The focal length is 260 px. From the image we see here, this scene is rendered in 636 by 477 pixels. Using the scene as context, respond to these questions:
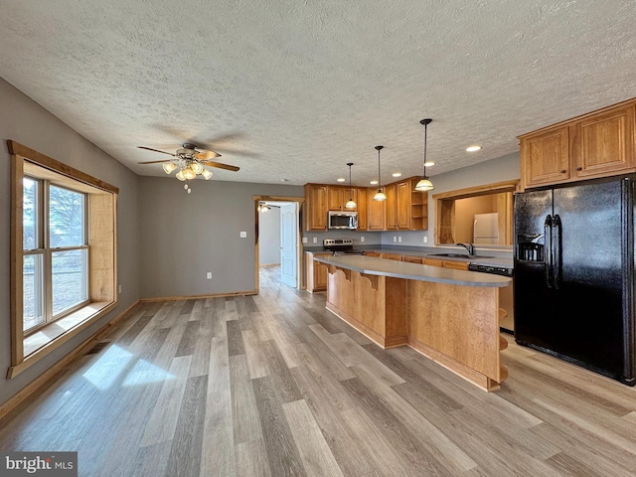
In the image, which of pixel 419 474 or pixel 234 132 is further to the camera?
pixel 234 132

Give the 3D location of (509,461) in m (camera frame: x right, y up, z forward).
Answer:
(1.04, -1.21, 1.40)

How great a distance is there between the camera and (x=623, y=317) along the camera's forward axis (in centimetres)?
214

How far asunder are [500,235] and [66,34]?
20.1 feet

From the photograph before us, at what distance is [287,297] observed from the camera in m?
5.15

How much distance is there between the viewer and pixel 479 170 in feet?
13.5

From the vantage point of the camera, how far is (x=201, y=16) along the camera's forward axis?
1.30 meters

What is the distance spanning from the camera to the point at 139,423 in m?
1.70

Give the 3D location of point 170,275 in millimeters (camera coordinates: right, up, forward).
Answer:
(-2839, -717, 4961)

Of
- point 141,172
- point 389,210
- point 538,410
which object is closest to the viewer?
point 538,410

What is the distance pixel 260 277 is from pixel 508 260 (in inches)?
233

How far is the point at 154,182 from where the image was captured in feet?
15.9

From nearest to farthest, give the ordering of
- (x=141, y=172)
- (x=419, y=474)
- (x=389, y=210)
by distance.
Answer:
(x=419, y=474), (x=141, y=172), (x=389, y=210)

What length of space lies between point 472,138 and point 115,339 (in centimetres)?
487

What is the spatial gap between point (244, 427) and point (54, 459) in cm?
102

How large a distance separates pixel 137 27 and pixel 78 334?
297 centimetres

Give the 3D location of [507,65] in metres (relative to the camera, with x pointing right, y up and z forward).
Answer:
(1.24, 1.13, 1.69)

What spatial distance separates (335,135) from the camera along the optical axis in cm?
289

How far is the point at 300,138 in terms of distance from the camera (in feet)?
9.80

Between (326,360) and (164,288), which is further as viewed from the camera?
(164,288)

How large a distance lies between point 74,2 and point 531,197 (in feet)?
12.6

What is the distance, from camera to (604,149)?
2.30 m

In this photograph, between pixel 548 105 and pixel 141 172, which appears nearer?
pixel 548 105
